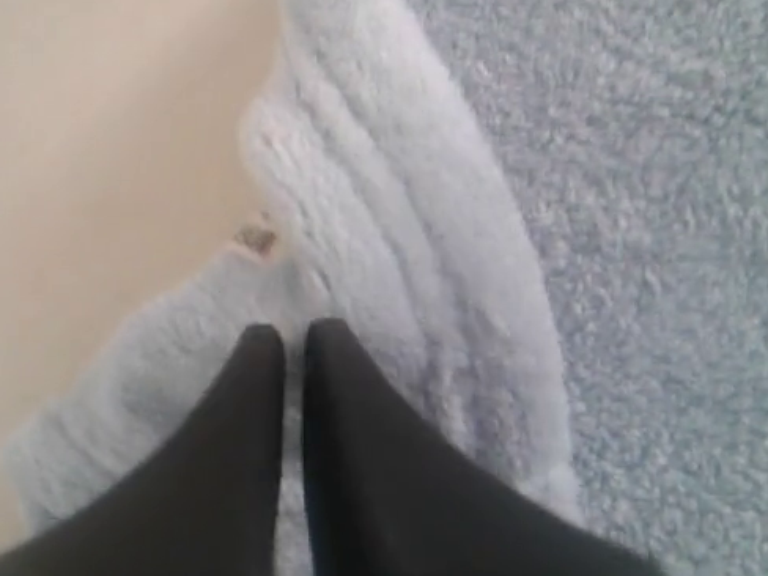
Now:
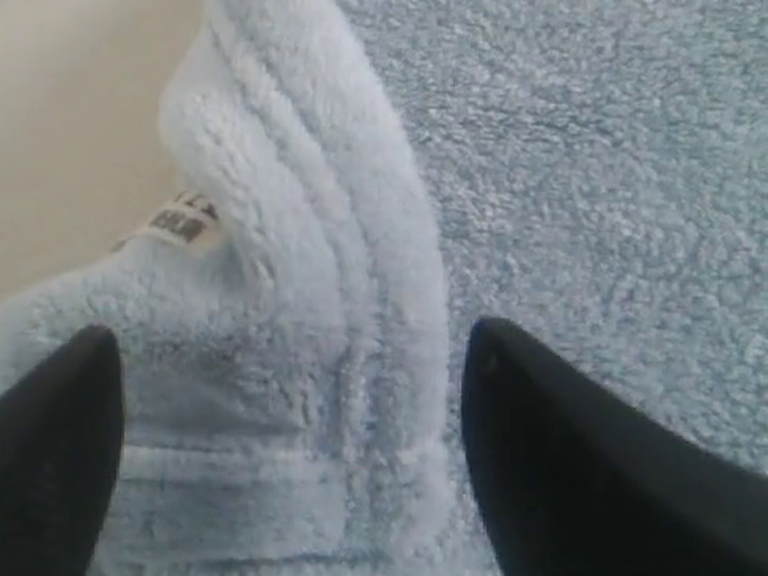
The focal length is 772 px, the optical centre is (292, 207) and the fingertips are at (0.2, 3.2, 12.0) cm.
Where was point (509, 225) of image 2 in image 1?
[646, 237]
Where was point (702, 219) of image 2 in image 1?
out of view
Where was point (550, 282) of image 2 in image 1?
[698, 302]
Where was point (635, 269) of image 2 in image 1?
out of view
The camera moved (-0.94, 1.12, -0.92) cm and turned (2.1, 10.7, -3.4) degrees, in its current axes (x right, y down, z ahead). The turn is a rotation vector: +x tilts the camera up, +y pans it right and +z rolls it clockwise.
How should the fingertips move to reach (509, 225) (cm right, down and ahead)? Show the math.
Same point in image 1: (646, 237)
Lens distortion: small
With the camera's turn undone = (646, 237) rotated by (-2.1, -10.7, 3.4) degrees = (481, 278)
Parallax in y = 278 - 225 = 53 px
Pixels from centre = 278 - 207 = 71 px
Depth = (focal length * move down - pixels from centre * move ahead) / parallax = (772 * 1.12 - 71 * (-0.92)) / 53 = (864.64 - (-65.32)) / 53 = 929.96 / 53 = 17.5 cm
Right of the camera = (x - centre x) * depth / focal length = (509 - 292) * 17.5 / 772 = 4.9 cm
Down from the camera = (y - centre y) * depth / focal length = (225 - 207) * 17.5 / 772 = 0.4 cm
Offset = (right, down, depth) - fingertips = (4.9, 0.4, 17.5) - (0.2, 3.2, 12.0) = (4.7, -2.8, 5.5) cm
Would the fingertips close on that exact spot? no
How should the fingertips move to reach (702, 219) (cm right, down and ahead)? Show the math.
Same point in image 1: out of view, so can't triangulate
Estimated depth ~ 16.8 cm
Right of the camera = (x - centre x) * depth / focal length = (702 - 292) * 16.8 / 772 = 8.9 cm
Down from the camera = (y - centre y) * depth / focal length = (219 - 207) * 16.8 / 772 = 0.3 cm
Offset = (right, down, depth) - fingertips = (8.9, 0.3, 16.8) - (0.2, 3.2, 12.0) = (8.7, -2.9, 4.8) cm
Would the fingertips close on that exact spot? no
